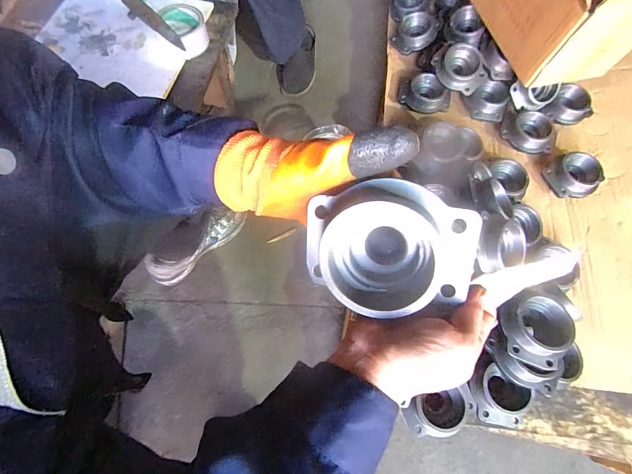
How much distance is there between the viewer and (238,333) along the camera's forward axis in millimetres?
757

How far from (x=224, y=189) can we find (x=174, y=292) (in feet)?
1.975

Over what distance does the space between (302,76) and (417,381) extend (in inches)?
38.62

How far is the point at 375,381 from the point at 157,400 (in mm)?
632

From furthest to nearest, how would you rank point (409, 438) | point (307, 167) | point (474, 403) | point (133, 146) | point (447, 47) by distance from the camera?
1. point (447, 47)
2. point (409, 438)
3. point (474, 403)
4. point (133, 146)
5. point (307, 167)

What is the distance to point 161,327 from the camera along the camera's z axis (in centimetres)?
74.8

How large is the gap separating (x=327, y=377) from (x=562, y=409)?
0.623 metres

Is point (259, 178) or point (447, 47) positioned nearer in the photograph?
point (259, 178)

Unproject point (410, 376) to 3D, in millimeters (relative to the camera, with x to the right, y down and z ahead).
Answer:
(63, 94, 222)

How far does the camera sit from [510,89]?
78.4 cm

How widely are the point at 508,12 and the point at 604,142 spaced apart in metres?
0.400

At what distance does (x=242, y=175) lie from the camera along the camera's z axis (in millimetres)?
251

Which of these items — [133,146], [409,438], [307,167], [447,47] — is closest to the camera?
[307,167]

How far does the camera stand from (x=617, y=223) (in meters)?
0.730

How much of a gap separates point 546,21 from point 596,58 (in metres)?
0.137

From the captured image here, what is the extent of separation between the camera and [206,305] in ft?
2.533

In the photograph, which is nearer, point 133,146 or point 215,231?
point 133,146

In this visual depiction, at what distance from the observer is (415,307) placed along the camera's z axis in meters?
0.226

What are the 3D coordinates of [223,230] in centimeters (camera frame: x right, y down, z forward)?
(-22.0, -1.6, 78.6)

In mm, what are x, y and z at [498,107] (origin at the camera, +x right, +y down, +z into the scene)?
(435, -309, 787)

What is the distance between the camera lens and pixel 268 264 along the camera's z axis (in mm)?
801

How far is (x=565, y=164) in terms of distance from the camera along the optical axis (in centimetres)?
75.7

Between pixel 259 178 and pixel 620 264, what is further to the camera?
pixel 620 264
